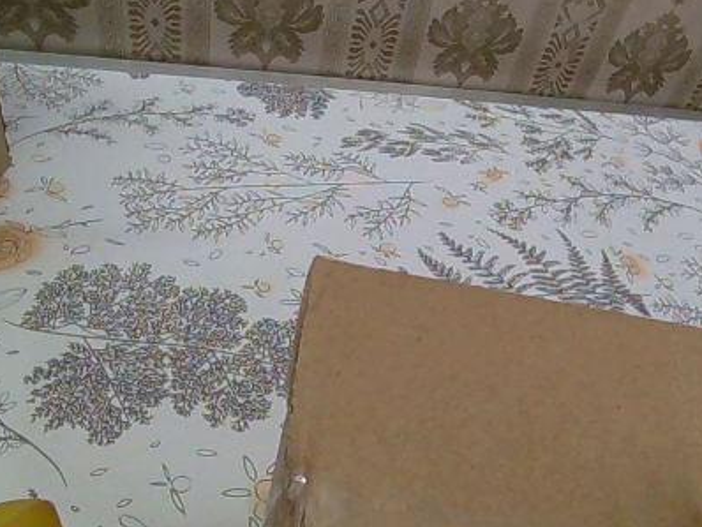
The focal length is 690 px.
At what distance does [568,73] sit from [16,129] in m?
0.374

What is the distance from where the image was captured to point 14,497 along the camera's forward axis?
9.58 inches

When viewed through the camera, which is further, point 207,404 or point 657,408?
point 207,404

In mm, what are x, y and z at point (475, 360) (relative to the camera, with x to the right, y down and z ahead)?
(20, 15, 106)

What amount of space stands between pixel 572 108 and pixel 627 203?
10.7cm

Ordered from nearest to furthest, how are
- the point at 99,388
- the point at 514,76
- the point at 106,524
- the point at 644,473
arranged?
1. the point at 644,473
2. the point at 106,524
3. the point at 99,388
4. the point at 514,76

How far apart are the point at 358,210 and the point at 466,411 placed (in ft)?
0.909

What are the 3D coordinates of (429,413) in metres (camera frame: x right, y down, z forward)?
(0.011, 0.022, 0.098)

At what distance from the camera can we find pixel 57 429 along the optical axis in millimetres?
263

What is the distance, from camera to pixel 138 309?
30.5cm

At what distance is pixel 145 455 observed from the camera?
0.261 meters

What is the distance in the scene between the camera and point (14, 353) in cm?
28.1

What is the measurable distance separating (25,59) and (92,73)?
0.146 feet

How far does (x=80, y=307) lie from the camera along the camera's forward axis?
30.1 cm

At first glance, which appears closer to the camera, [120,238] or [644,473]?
[644,473]

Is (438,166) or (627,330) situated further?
(438,166)

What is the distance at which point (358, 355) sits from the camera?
0.102 meters

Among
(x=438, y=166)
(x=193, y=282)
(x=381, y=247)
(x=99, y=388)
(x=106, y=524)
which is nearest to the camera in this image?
(x=106, y=524)

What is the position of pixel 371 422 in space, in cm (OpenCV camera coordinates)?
(0.3, 2.2, 9.5)

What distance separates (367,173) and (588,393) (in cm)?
29.9

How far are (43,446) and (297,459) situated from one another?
0.202 meters

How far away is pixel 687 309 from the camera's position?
1.194ft

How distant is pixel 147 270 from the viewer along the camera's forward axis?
1.051ft
